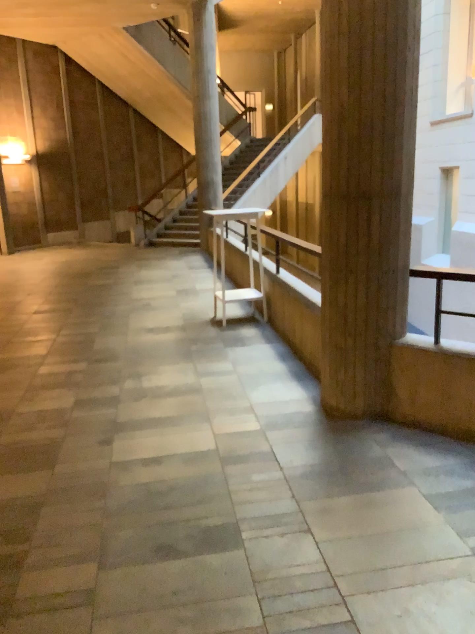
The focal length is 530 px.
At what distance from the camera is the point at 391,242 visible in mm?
3096

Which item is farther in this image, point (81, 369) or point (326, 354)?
point (81, 369)

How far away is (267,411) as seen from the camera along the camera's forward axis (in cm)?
354

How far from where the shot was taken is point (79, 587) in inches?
80.5

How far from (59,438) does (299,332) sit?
2.02 m

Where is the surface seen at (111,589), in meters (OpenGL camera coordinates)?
(-0.48, -1.06, -2.03)

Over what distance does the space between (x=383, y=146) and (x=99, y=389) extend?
8.57 ft

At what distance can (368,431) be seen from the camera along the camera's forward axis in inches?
127

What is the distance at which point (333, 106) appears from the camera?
3.02m

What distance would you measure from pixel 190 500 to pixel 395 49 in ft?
8.37

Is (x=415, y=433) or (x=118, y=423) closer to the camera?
(x=415, y=433)

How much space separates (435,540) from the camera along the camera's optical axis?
224cm

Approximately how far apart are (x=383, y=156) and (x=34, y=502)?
2580 millimetres

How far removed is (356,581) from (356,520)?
0.38m

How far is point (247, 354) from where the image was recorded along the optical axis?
4691mm

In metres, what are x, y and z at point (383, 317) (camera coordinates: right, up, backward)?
(0.88, -0.04, -3.19)

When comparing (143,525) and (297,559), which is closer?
(297,559)

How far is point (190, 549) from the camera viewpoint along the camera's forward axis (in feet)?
7.30

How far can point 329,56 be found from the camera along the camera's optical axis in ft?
9.71

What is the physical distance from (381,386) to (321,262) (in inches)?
33.7

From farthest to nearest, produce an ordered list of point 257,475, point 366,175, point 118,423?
point 118,423, point 366,175, point 257,475

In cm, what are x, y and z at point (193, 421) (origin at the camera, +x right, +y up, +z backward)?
(-28, -72, -343)

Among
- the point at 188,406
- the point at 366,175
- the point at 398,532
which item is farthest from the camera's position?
the point at 188,406
